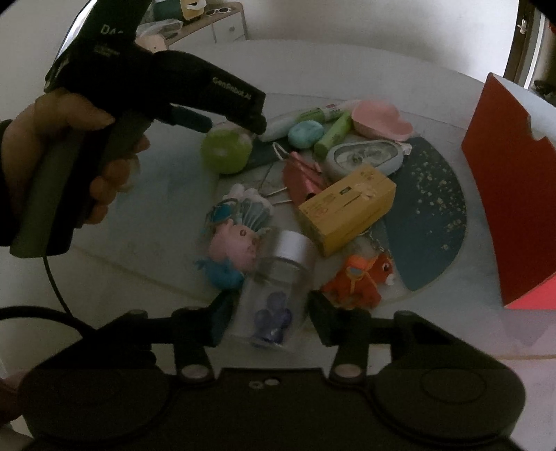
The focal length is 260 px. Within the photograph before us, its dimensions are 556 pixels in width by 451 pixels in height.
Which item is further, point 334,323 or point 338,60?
point 338,60

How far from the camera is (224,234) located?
0.170 m

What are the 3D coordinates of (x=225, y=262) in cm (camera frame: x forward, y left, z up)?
(16.3, 3.2, -1.7)

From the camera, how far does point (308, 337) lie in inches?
5.84

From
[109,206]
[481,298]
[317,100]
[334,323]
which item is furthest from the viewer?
[317,100]

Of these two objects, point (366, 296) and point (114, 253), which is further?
point (114, 253)

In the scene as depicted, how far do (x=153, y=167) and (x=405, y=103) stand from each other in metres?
0.329

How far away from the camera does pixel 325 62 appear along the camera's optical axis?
1.191ft

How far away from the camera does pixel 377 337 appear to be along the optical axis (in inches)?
3.39

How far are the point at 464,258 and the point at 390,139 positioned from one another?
0.432ft

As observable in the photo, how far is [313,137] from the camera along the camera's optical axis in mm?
226

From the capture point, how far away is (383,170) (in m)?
0.198

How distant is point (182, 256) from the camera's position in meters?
0.190

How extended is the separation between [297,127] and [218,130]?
0.249ft

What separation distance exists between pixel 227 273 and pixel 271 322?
5.6 centimetres

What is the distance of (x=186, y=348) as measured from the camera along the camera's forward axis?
0.220 feet

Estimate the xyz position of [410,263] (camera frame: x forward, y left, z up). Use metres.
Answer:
(0.164, -0.095, -0.019)

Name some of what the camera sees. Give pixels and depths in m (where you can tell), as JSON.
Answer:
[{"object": "yellow cardboard box", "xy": [348, 205], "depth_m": 0.163}, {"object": "silver cap", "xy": [293, 246]}, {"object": "red open carton", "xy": [504, 187]}, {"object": "orange toy", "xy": [361, 281], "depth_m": 0.153}]
